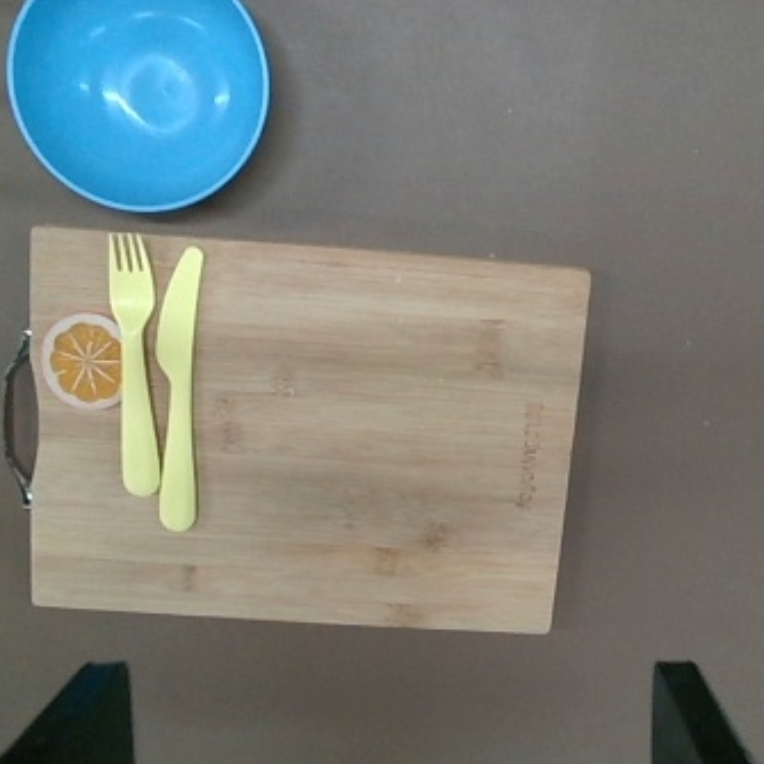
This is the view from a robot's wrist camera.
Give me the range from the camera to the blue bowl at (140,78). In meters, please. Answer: It's roughly 0.498 m from the lens.
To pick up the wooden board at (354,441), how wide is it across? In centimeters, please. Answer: 32.5 cm
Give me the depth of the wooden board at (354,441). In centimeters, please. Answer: It's about 54.5 cm away.
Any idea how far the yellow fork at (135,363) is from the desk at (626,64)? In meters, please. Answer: Approximately 0.340 m.
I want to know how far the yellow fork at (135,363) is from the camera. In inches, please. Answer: Close to 20.5 in.
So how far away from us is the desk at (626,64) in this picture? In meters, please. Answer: The depth is 0.525 m.
